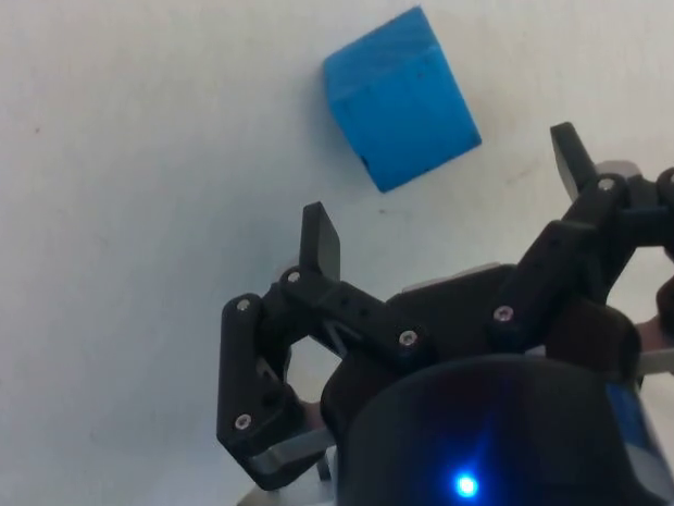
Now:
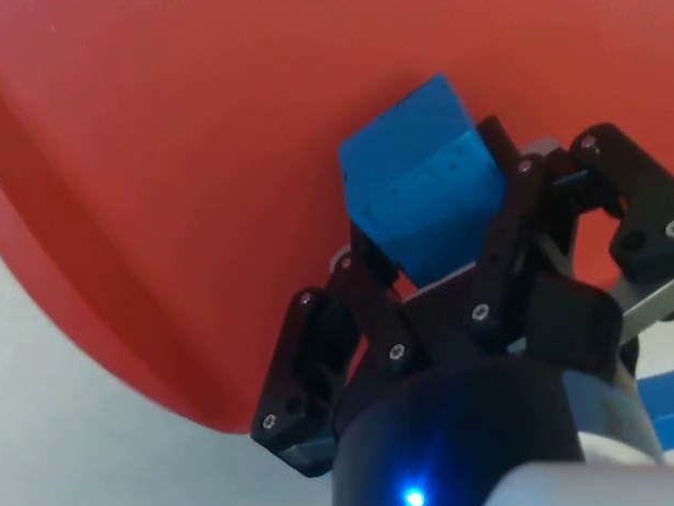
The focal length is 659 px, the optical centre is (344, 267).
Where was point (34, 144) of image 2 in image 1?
out of view
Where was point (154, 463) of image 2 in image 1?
out of view
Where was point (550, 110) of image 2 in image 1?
out of view
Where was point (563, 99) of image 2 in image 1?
out of view
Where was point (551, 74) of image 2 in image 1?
out of view
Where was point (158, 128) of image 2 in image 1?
out of view
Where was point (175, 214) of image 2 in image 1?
out of view
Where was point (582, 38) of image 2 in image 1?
out of view
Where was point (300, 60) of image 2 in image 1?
out of view
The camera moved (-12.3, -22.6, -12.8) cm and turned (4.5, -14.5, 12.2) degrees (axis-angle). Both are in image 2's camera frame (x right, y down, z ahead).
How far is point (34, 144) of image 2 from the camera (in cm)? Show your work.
In image 1: out of view, so can't triangulate
Depth by eye ≈ 28.6 cm
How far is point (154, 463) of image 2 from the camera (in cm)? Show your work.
In image 1: out of view, so can't triangulate
Depth by eye ≈ 40.7 cm
